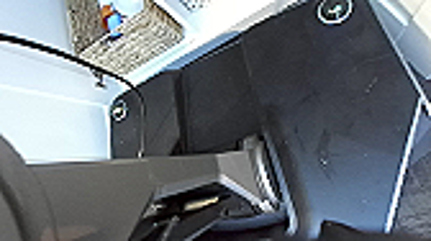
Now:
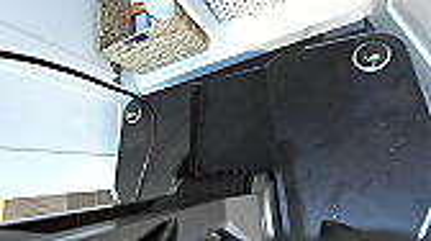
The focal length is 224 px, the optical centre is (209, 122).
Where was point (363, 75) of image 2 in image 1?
[329, 28]
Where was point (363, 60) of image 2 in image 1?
[327, 14]
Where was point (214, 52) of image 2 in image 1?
[190, 40]
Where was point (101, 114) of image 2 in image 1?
[88, 118]
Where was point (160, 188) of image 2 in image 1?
hidden
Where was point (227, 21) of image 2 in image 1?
[197, 8]
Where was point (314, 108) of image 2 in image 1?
[290, 68]
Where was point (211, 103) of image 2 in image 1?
[194, 86]
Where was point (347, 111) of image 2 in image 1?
[321, 64]
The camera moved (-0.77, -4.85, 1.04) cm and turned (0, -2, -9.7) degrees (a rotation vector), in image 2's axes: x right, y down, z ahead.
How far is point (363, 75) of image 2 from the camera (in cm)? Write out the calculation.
Same point in image 1: (329, 28)
Lens distortion: small
With the camera's turn undone = (329, 28) rotated by (0, 2, 9.7) degrees = (354, 49)
Disparity in y = 49 - 75 = -26 px
Pixels from centre = 49 - 122 = -73 px
Depth = (focal length * move down - pixels from centre * move ahead) / disparity = (224 * (-4.85) - (-73) * 1.04) / (-26) = (-1086.4 - (-75.92)) / (-26) = -1010.48 / (-26) = 38.9 cm
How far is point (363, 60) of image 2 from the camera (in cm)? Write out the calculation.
Same point in image 1: (327, 14)
Lens distortion: small
With the camera's turn undone = (327, 14) rotated by (0, 2, 9.7) degrees = (354, 34)
Disparity in y = 34 - 60 = -26 px
Pixels from centre = 34 - 122 = -88 px
Depth = (focal length * move down - pixels from centre * move ahead) / disparity = (224 * (-4.85) - (-88) * 1.04) / (-26) = (-1086.4 - (-91.52)) / (-26) = -994.88 / (-26) = 38.3 cm
